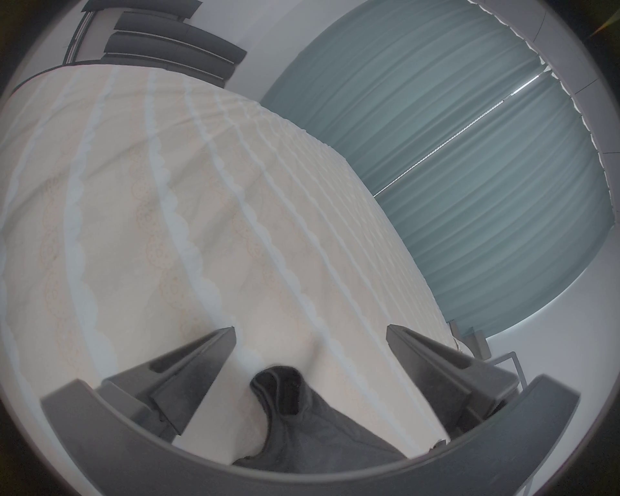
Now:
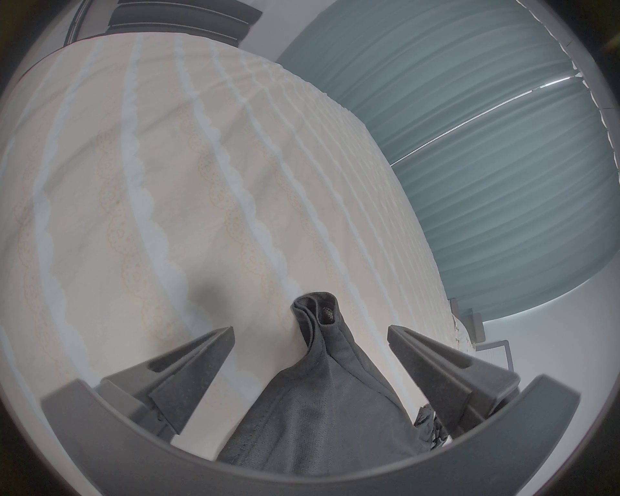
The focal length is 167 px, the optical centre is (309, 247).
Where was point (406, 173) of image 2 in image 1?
[391, 202]
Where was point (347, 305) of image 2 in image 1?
[328, 369]
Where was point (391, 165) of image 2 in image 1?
[375, 195]
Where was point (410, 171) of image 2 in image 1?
[394, 200]
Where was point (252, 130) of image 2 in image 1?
[211, 169]
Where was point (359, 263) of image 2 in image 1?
[342, 313]
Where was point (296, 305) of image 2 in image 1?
[255, 384]
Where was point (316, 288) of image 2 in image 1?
[282, 358]
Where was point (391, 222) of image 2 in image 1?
[379, 255]
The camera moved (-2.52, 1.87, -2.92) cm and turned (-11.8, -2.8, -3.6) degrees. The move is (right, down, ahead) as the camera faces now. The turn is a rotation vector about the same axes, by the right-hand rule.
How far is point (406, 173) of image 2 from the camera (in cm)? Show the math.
In image 1: (391, 202)
Lens distortion: too large to triangulate
Depth by eye: about 110.0 cm
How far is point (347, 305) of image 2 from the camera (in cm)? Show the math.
In image 1: (328, 369)
Lens distortion: too large to triangulate
Depth by eye: about 18.2 cm
